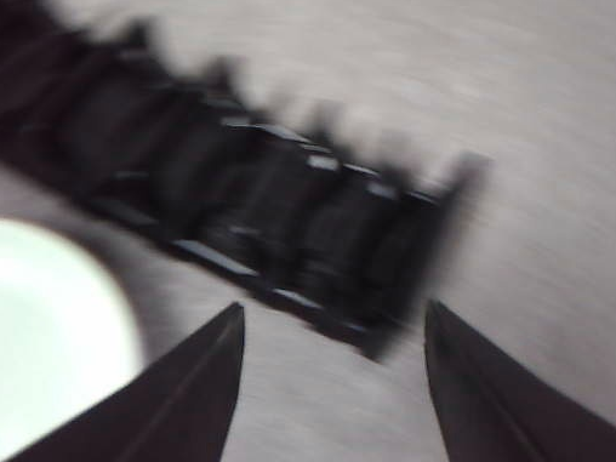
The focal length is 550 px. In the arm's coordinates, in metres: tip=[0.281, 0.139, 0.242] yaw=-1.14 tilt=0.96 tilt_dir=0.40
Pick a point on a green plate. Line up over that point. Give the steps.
Green plate: at (21, 329)
Where the gripper would land: (313, 460)
Offset right in the image ≈ -0.172 m
Offset up in the image ≈ 0.064 m
Image right, in the arm's axes = (cos(yaw), sin(yaw)) = (cos(-1.14), sin(-1.14)) = (0.418, -0.909)
Image up, in the arm's axes = (-sin(yaw), cos(yaw)) = (0.909, 0.418)
Move = offset right × image right + offset up × image up = -0.172 × (0.418, -0.909) + 0.064 × (0.909, 0.418) = (-0.014, 0.183) m
Goal = tip + move = (0.281, 0.139) + (-0.014, 0.183) = (0.267, 0.322) m
Distance to move = √((-0.014)² + 0.183²) = 0.184 m
Lined up before moving (within 0.02 m)? 0.184 ≥ 0.02, so no
